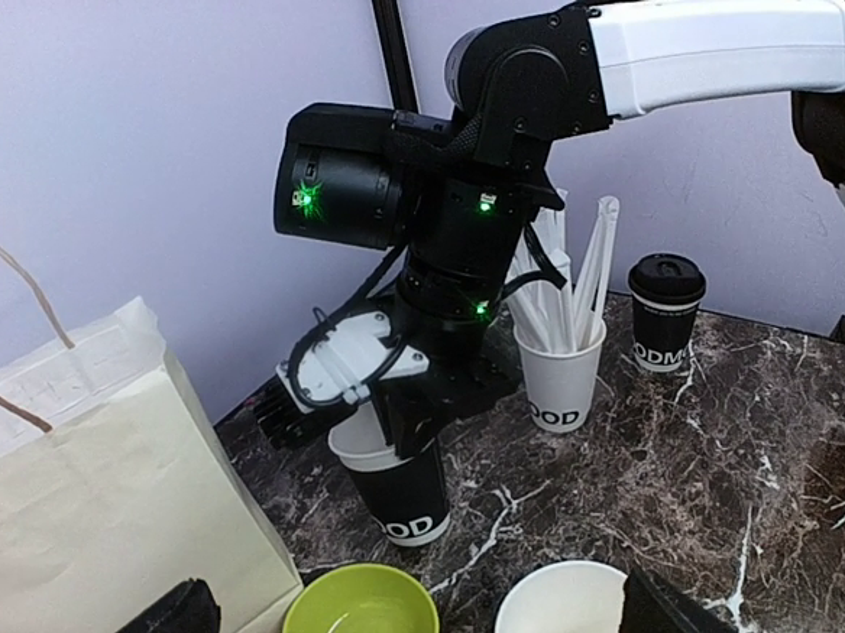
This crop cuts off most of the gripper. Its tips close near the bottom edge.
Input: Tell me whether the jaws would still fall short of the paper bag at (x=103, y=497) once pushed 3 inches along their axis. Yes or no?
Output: Yes.
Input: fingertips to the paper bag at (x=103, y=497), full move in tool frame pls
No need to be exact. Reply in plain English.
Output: The hand-frame displacement from the fingertips to the paper bag at (x=103, y=497) is 6 inches left, 3 inches down and 4 inches forward.
